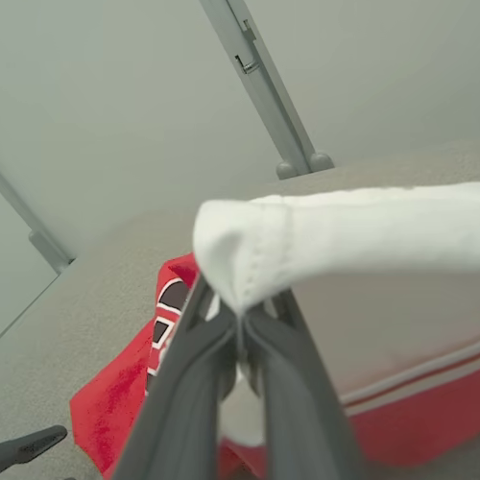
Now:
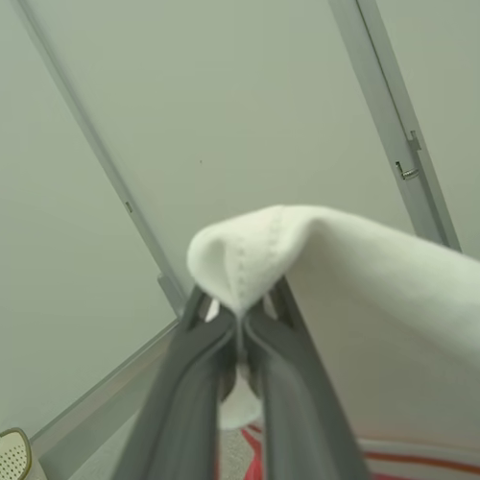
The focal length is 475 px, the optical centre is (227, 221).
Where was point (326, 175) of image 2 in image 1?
[173, 83]
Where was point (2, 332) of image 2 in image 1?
out of view
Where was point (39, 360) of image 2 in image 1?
out of view
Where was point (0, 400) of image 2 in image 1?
out of view
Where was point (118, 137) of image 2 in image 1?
out of view
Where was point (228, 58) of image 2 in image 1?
out of view
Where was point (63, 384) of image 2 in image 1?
out of view
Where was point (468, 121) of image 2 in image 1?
out of view
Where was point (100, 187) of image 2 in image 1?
out of view
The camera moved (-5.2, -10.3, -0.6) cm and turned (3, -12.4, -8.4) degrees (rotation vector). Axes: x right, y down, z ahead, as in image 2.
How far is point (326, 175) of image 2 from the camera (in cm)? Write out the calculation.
In image 1: (173, 83)
Lens distortion: small
With the camera's turn undone = (173, 83) rotated by (-3, 12.4, 8.4) degrees = (295, 110)
Shift in y = 110 - 175 = -65 px
Pixels from centre = 110 - 221 = -111 px
Depth = (focal length * move down - pixels from centre * move ahead) / shift = (475 * (-10.3) - (-111) * (-0.6)) / (-65) = (-4892.5 - 66.6) / (-65) = -4959.1 / (-65) = 76.3 cm
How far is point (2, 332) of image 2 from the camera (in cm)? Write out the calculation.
In image 1: out of view, so can't triangulate
Depth ≈ 106.2 cm
